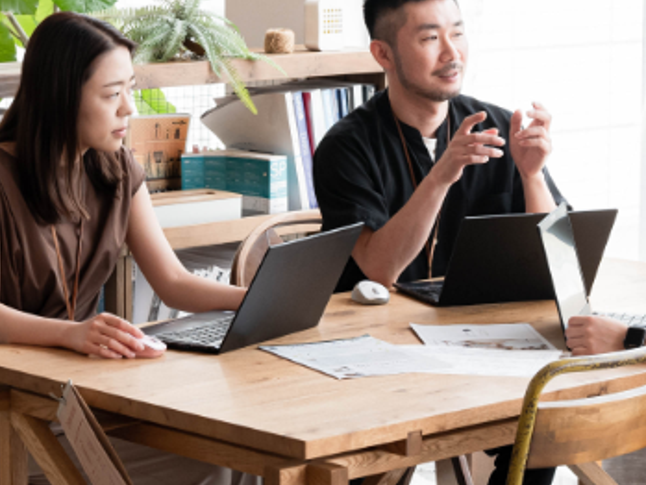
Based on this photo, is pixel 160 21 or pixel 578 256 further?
pixel 160 21

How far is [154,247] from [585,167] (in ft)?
4.44

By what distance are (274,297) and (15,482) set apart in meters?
0.51

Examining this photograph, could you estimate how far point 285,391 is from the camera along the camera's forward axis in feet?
7.34

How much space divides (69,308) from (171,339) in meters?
0.40

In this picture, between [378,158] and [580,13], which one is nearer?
[378,158]

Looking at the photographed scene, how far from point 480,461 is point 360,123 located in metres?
1.10

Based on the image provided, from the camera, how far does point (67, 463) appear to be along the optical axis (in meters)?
2.38

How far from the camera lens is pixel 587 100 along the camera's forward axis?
3.90 meters

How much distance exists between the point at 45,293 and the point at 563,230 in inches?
37.4

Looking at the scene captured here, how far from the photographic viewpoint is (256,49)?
14.7 feet

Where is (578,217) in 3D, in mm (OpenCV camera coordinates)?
(456, -45, 2735)

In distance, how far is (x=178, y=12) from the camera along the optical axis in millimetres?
3616

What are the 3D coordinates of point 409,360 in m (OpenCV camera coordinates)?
(0.14, 0.19, 2.43)

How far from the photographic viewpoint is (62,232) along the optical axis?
9.39 ft

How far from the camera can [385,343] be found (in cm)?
256

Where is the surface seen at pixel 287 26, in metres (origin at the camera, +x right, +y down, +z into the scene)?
(-0.10, -0.61, 4.43)

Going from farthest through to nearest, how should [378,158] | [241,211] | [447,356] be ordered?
[241,211] → [378,158] → [447,356]

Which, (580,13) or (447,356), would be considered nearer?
(447,356)

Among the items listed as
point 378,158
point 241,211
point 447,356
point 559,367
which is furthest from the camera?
point 241,211

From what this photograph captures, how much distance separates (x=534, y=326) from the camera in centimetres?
268

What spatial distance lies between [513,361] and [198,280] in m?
0.77

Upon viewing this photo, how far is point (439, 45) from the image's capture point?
10.3ft
